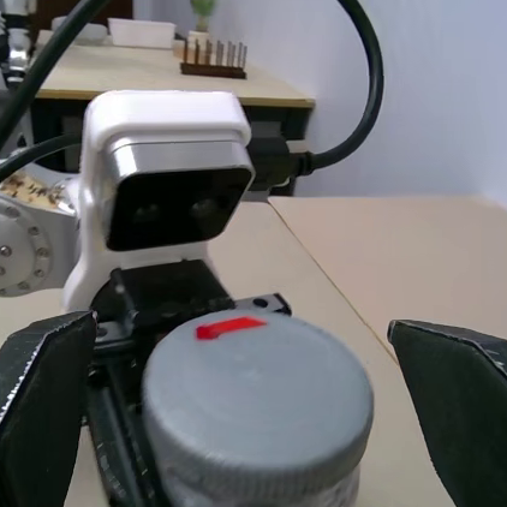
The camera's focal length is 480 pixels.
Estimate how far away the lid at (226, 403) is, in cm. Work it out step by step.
True span ~ 4.7 cm
Endpoints: (144, 403), (371, 403)
Apparent span = 371 - 144 = 227 px
Depth = focal length * true span / apparent span = 480 * 4.7 / 227 = 9.9 cm
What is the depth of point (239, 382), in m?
0.099
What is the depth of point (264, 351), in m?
0.108
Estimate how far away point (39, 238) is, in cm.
22.6
